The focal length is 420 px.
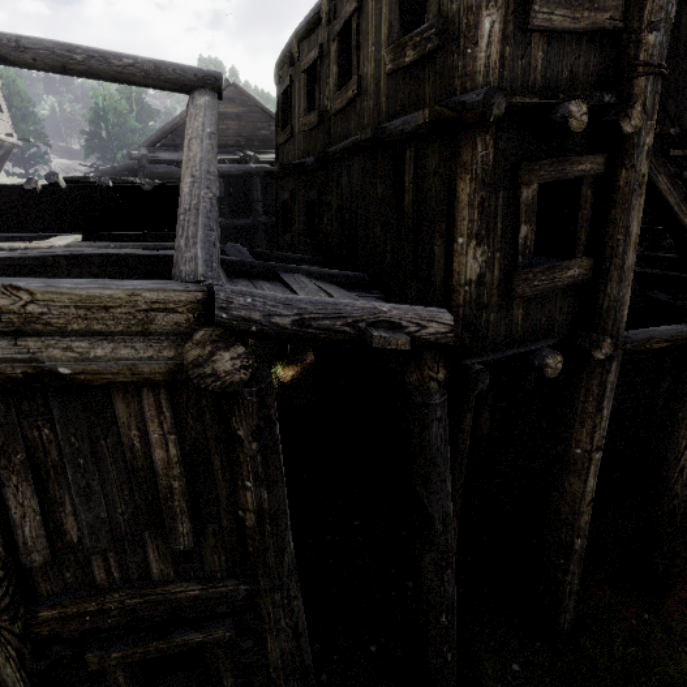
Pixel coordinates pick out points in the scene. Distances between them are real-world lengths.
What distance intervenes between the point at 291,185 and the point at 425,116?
742 cm

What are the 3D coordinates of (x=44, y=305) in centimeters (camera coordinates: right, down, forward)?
(-234, -30, 319)

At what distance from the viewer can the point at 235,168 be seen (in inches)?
709

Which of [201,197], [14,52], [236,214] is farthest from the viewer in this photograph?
[236,214]

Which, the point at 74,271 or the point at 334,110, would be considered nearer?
the point at 74,271

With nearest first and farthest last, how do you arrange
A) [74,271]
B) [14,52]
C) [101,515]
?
[101,515], [74,271], [14,52]

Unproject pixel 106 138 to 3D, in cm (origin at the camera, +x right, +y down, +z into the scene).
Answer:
(-1810, -1561, 3099)

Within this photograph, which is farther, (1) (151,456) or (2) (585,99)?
(2) (585,99)

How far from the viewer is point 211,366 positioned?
356 cm

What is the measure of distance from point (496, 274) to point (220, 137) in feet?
62.1

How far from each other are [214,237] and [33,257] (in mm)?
2507

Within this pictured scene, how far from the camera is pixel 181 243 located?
13.5ft

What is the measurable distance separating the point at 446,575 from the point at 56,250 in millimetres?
6361

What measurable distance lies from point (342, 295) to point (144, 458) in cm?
277

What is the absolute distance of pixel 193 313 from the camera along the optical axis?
11.5 feet

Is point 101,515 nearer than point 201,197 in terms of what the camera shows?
Yes

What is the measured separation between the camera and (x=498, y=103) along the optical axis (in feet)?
13.5

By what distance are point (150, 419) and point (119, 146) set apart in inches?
1473

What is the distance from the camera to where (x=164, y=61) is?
655cm

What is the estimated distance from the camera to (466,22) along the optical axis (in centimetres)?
424

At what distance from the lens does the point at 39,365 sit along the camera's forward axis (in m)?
3.21

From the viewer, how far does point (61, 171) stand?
68.0m

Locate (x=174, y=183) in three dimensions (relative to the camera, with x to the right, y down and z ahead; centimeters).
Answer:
(-394, -372, 950)
